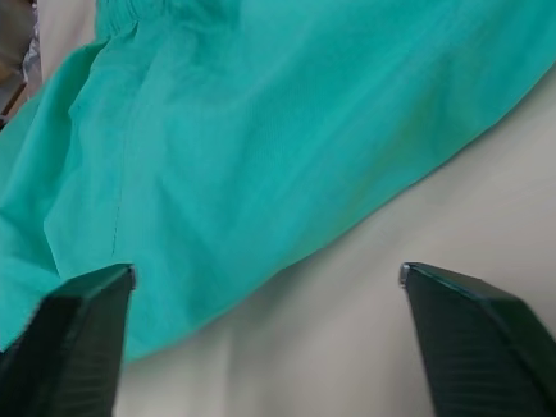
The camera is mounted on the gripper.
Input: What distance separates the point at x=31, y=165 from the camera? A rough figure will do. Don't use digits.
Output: Twenty-one centimetres.
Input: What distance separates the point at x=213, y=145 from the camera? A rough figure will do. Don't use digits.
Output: Fourteen centimetres.
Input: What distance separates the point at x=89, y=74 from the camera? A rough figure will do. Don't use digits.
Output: Twenty-two centimetres.
